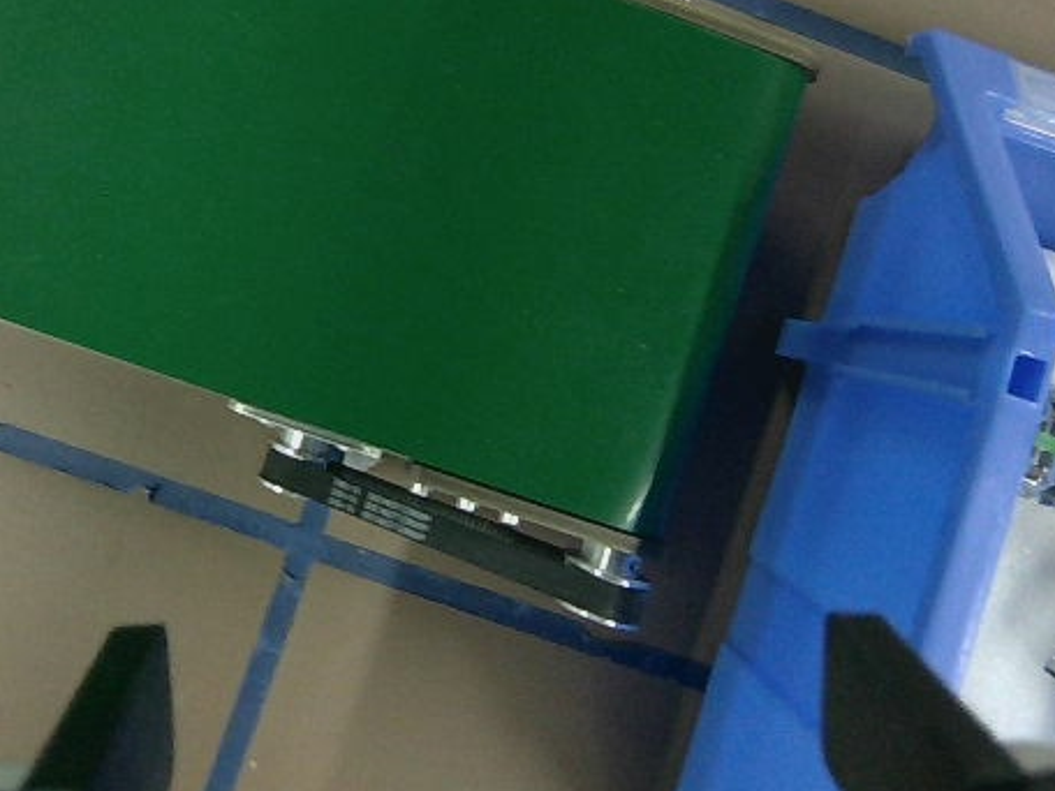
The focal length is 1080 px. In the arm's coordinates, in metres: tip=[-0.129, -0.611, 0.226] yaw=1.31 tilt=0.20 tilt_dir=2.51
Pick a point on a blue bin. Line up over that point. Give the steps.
Blue bin: pixel (931, 352)
Spot straight below the gripper: (412, 489)
Error right in the image ≈ 0.138 m
Error up in the image ≈ 0.038 m
Image right, in the arm's axes = (cos(yaw), sin(yaw)) = (cos(1.31), sin(1.31)) = (0.258, 0.966)
Image up, in the arm's axes = (-sin(yaw), cos(yaw)) = (-0.966, 0.258)
Move = error right · image right + error up · image up = 0.138 · (0.258, 0.966) + 0.038 · (-0.966, 0.258) = (-0.001, 0.143) m
New position = tip + move = (-0.129, -0.611) + (-0.001, 0.143) = (-0.130, -0.468) m
Distance to move = √((-0.001)² + 0.143²) = 0.143 m
Lined up before the move (within 0.02 m)? 0.143 ≥ 0.02, so no
